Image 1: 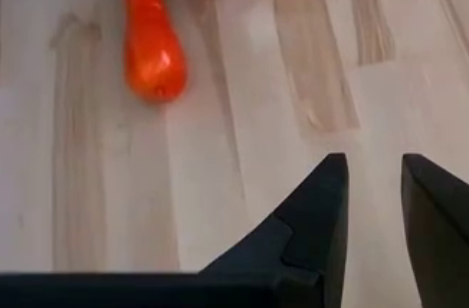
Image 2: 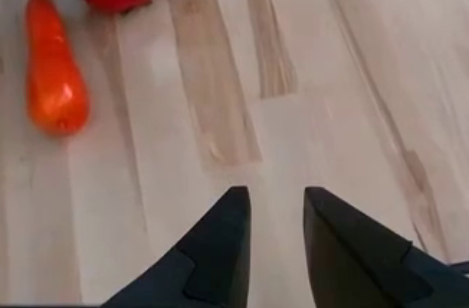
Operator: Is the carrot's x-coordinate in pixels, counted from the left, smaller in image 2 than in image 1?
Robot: yes
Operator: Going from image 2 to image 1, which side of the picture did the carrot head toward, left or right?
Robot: right
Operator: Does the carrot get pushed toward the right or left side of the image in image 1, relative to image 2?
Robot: right
